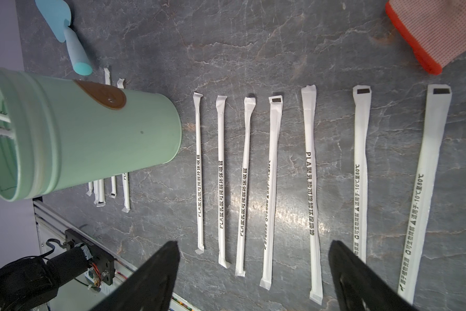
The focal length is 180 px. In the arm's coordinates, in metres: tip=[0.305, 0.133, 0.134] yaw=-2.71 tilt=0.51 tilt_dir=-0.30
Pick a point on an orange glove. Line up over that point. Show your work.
Orange glove: pixel (441, 26)
Spot straight below the gripper: (293, 185)
Offset right in the picture ≈ 0.112 m
Offset up in the picture ≈ 0.136 m
Picture right, in the arm's axes = (cos(yaw), sin(yaw)) = (cos(-2.71), sin(-2.71)) = (-0.908, -0.418)
Picture up, in the arm's axes = (-sin(yaw), cos(yaw)) = (0.418, -0.908)
Move = offset right * picture right + offset up * picture up = 0.112 * (-0.908, -0.418) + 0.136 * (0.418, -0.908) = (-0.045, -0.170) m
Target = tip + move = (0.305, 0.133) + (-0.045, -0.170) = (0.260, -0.037) m
Distance to move = sqrt((-0.045)^2 + (-0.170)^2) = 0.176 m
Lined up to begin with (within 0.02 m)? 0.176 >= 0.02, so no
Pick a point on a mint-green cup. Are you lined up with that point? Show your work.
Mint-green cup: pixel (70, 142)
Spot straight below the gripper: (293, 185)
Offset right in the picture ≈ -0.171 m
Offset up in the picture ≈ 0.050 m
Picture right, in the arm's axes = (cos(yaw), sin(yaw)) = (cos(-2.71), sin(-2.71)) = (-0.908, -0.418)
Picture up, in the arm's axes = (-sin(yaw), cos(yaw)) = (0.418, -0.908)
Move = offset right * picture right + offset up * picture up = -0.171 * (-0.908, -0.418) + 0.050 * (0.418, -0.908) = (0.176, 0.026) m
Target = tip + move = (0.305, 0.133) + (0.176, 0.026) = (0.481, 0.159) m
Distance to move = sqrt(0.176^2 + 0.026^2) = 0.178 m
Lined up (within 0.02 m)? 0.178 >= 0.02, so no
